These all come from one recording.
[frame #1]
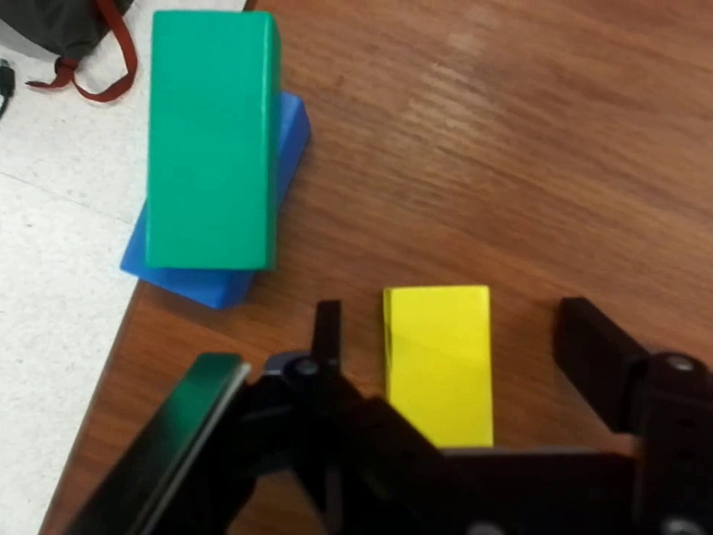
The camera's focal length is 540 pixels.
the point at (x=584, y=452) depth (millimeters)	97
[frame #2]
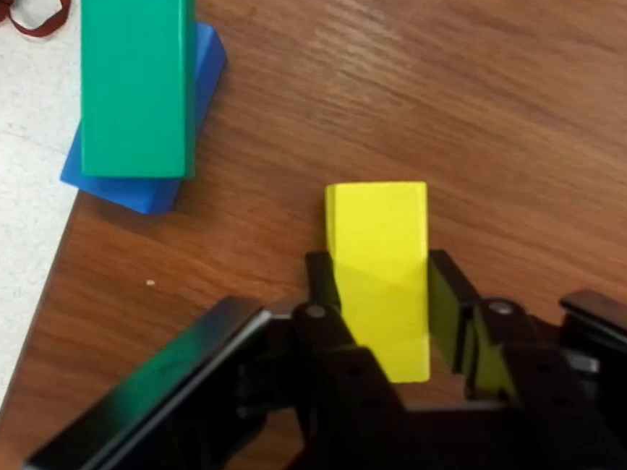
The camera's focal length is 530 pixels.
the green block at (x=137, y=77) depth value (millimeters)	142
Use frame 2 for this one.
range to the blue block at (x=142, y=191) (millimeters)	158
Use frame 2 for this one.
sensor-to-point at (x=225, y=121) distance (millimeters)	188
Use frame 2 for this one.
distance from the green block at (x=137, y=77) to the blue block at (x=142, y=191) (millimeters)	34
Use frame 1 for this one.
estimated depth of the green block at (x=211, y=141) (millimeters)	129
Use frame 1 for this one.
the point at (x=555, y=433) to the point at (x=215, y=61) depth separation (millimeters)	44
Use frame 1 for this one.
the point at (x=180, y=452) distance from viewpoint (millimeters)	93
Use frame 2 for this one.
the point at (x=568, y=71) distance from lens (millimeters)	189
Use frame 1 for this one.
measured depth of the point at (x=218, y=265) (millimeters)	129
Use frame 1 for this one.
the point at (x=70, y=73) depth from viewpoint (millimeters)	934
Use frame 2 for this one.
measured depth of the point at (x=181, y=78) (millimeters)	142
